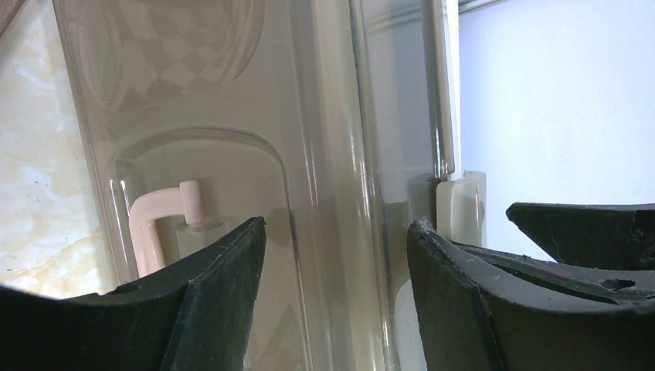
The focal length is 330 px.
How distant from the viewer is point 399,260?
16.7 centimetres

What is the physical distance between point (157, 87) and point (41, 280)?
159mm

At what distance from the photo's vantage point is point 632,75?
0.596m

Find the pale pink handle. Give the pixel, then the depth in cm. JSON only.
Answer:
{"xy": [144, 216], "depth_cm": 19.6}

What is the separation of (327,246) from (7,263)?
0.217 m

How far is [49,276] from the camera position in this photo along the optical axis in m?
0.229

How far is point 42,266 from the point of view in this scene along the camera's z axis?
226 millimetres

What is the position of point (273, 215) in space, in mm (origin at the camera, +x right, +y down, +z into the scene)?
(-30, 15, 170)

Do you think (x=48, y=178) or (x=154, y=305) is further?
(x=48, y=178)

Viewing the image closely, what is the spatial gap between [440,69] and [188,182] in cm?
15.6

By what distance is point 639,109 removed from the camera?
59.2cm

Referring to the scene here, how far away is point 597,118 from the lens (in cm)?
63.3

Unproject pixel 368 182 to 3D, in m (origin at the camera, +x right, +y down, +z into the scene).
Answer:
(0.016, -0.001, 0.150)

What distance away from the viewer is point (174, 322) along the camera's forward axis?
0.069 m

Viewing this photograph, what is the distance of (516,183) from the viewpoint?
73.3 centimetres

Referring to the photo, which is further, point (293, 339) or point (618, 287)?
point (293, 339)

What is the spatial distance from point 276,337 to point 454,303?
0.124m
